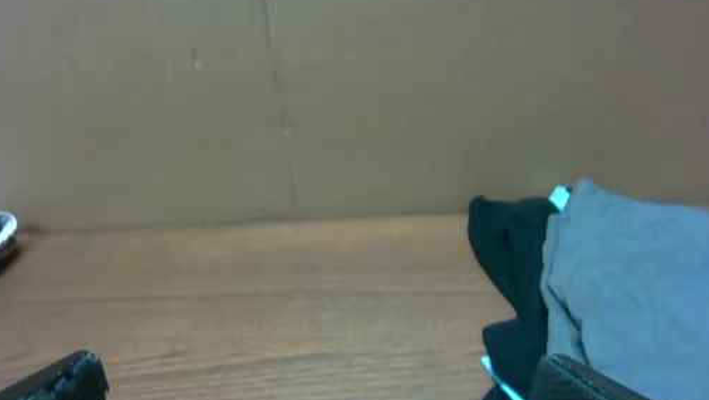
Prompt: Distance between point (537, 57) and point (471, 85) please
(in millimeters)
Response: roughly 85 mm

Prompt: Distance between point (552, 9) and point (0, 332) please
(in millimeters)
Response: roughly 769 mm

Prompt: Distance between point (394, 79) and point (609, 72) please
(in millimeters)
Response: roughly 271 mm

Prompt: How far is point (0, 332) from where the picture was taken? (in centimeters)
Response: roughly 51.2 cm

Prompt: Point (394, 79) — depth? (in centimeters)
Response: roughly 60.6 cm

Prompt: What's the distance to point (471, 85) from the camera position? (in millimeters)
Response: roughly 612 mm

